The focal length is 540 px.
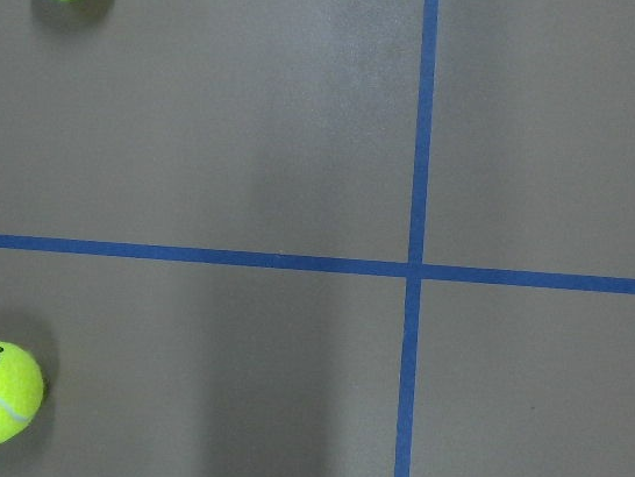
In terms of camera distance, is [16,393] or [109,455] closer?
[16,393]

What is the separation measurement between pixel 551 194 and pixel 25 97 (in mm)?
394

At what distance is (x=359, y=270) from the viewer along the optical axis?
1.227 feet

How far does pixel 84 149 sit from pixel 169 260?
0.108 meters

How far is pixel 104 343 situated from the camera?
0.383m

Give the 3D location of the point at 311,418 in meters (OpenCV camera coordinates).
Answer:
(-0.004, 0.123, 0.367)

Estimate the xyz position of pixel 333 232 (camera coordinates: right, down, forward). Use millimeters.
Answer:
(11, -5, 378)

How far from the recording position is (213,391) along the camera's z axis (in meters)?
0.374

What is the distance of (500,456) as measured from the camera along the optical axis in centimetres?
35.5

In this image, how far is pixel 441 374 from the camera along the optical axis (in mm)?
363

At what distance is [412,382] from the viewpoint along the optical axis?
0.364m

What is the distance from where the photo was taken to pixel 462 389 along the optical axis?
0.361 metres

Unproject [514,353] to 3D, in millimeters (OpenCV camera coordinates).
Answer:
(131, 76, 361)

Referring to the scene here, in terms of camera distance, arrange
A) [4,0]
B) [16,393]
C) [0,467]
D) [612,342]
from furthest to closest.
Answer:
[4,0] → [0,467] → [612,342] → [16,393]

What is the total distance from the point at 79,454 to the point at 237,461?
0.115 meters

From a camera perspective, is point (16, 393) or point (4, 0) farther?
point (4, 0)

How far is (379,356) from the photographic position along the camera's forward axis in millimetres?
368

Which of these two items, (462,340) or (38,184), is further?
(38,184)

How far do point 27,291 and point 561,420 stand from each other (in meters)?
0.384

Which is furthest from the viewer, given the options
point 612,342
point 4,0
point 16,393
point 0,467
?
point 4,0

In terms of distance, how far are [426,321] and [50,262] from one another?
27.5 cm

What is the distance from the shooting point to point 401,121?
0.382 metres

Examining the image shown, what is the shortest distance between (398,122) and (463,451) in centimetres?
22.8
